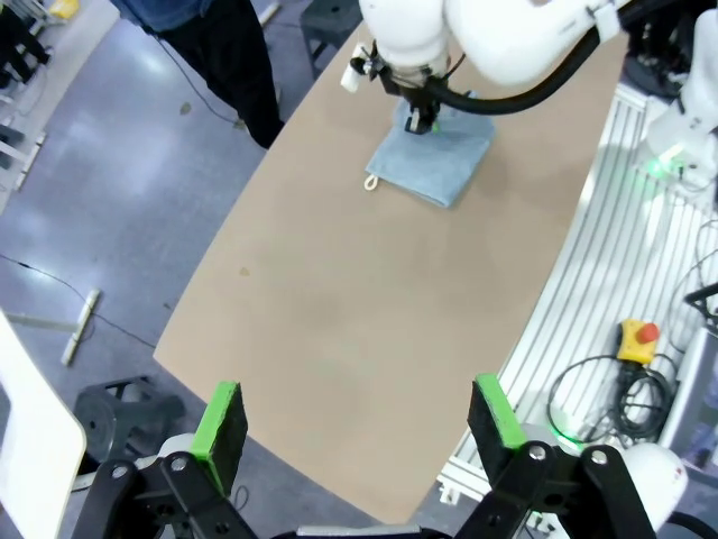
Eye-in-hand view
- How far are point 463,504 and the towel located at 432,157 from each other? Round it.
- 50 inches
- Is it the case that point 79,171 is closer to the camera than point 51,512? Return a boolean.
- false
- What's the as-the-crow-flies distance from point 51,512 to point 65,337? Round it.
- 57 inches
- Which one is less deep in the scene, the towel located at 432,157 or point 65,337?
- the towel located at 432,157
